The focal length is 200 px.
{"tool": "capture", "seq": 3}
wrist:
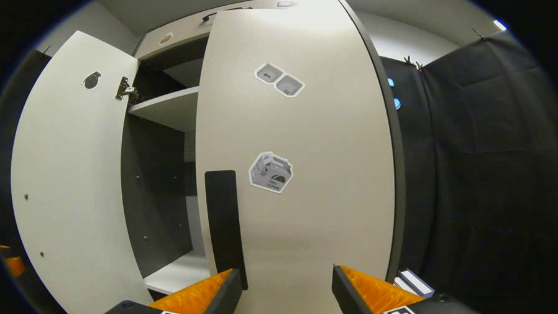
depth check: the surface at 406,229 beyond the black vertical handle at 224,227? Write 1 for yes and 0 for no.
1
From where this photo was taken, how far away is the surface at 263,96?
The surface at 263,96 sits about 10 in away.
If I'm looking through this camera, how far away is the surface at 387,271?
9 in or so.
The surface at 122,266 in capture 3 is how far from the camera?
Maybe 9 in.
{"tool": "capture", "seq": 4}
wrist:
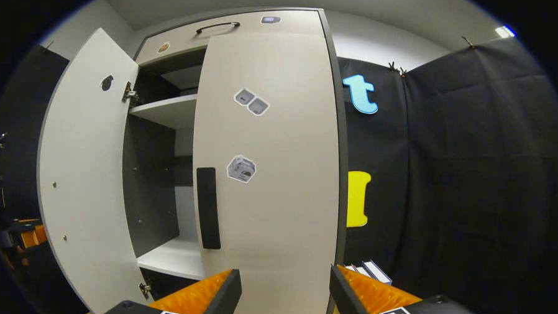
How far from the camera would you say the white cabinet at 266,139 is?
The white cabinet at 266,139 sits about 13 in away.
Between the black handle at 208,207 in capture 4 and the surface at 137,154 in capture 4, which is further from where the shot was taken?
My answer is the surface at 137,154 in capture 4.
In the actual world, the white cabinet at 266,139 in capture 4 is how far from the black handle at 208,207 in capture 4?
Around 7 in, point to point.
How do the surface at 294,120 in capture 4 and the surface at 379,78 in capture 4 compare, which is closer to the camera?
Should be the surface at 294,120 in capture 4.
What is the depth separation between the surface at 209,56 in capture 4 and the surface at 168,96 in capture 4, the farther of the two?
8 in more distance.
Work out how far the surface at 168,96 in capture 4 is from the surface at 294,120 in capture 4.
Roughly 19 in in a straight line.
